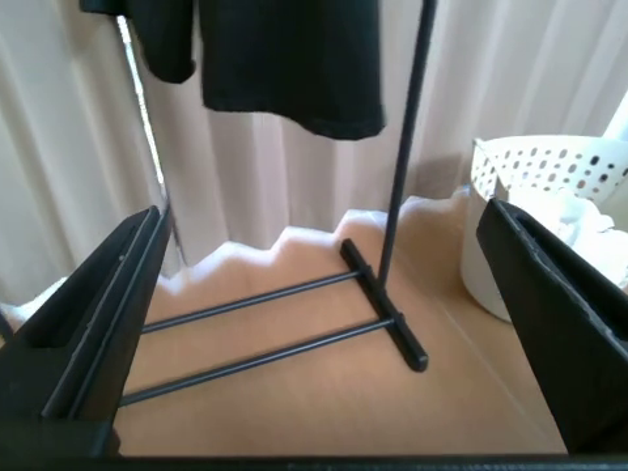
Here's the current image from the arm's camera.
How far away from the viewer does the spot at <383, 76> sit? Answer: 102.8 centimeters or so.
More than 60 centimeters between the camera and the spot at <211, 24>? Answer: no
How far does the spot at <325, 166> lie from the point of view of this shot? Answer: The camera is 109.1 centimeters from the spot at <325, 166>.
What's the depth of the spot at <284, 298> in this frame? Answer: Approximately 106.9 centimeters.
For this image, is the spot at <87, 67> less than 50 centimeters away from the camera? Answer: no
